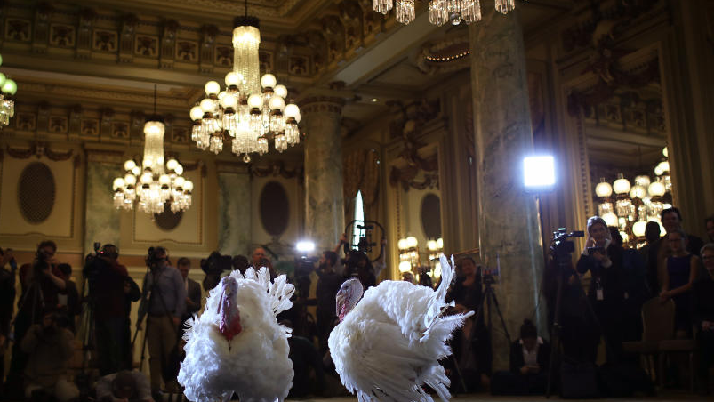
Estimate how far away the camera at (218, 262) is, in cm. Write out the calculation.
Opposite edges: (200, 262), (232, 262)
Physical span ≈ 32.7 cm
Span in pixels = 232 - 200 = 32 px
Focal length ≈ 740 px
Distance from the camera = focal length * physical span / span in pixels = 740 * 32.7 / 32 = 756.2 cm
